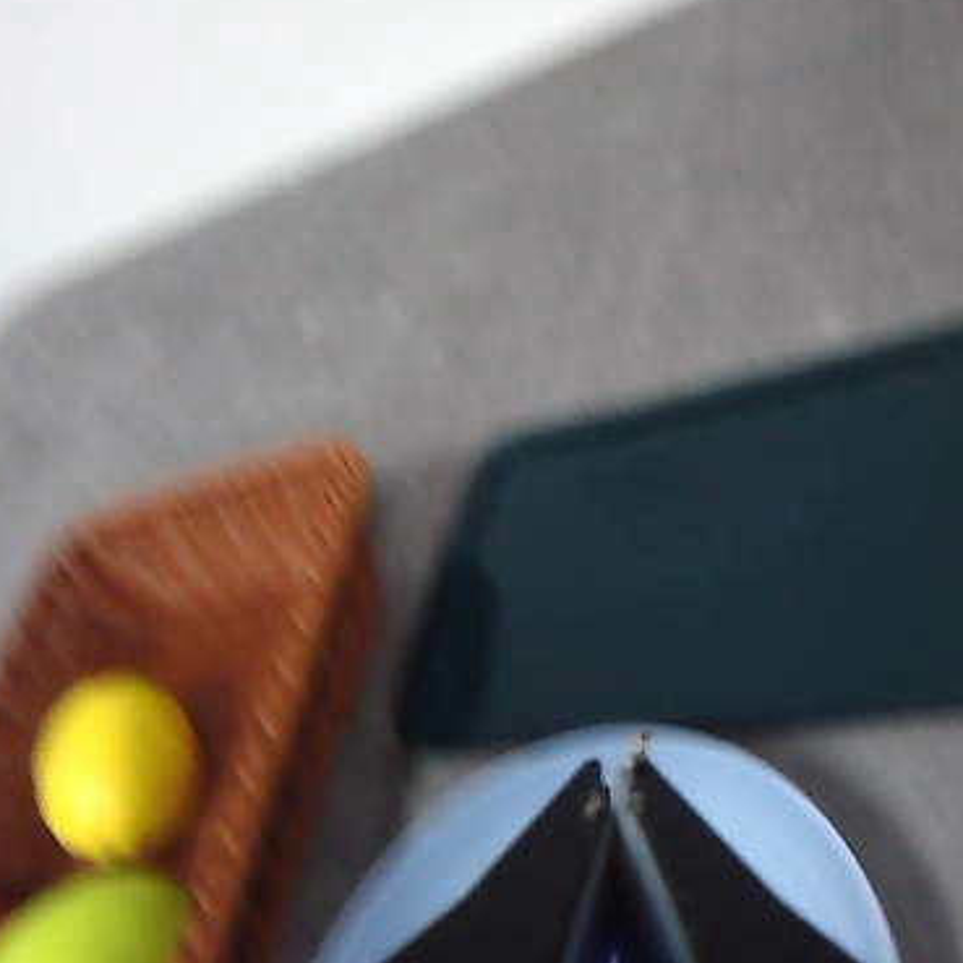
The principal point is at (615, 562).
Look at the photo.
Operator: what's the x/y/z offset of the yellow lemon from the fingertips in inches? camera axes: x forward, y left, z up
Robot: (13.7, 7.9, -1.9)
